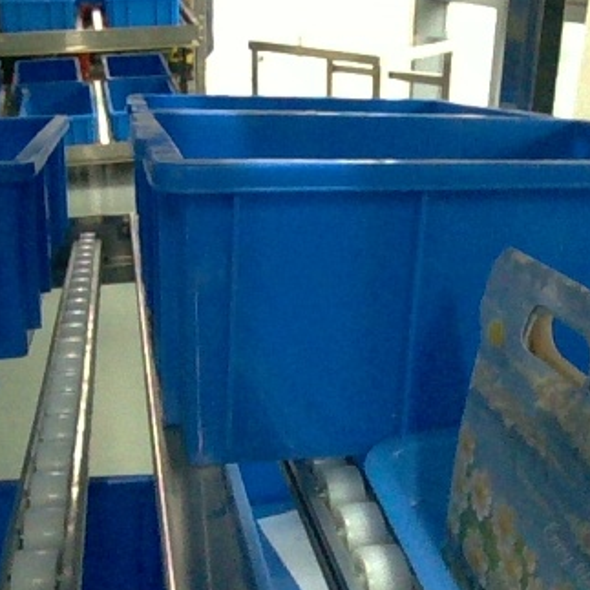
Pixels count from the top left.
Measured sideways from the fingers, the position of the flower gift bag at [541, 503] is 10.2 cm to the right.
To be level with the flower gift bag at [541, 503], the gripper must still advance 9.9 cm.
